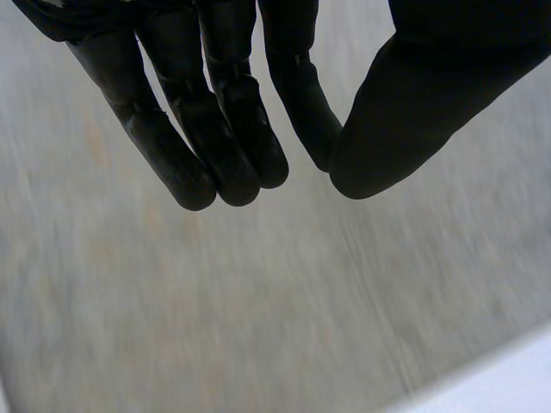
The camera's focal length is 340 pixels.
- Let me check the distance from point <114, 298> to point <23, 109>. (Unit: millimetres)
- My estimate is 340 mm.
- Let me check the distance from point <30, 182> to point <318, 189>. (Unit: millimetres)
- My estimate is 470 mm.
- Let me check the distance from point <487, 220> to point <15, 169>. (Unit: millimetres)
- My estimate is 830 mm.
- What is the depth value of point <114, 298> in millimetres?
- Looks like 526 mm.
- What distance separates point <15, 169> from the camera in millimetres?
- That's 531 mm.
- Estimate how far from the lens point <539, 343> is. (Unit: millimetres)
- It's about 592 mm away.
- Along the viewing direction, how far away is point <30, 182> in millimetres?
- Maybe 532 mm.
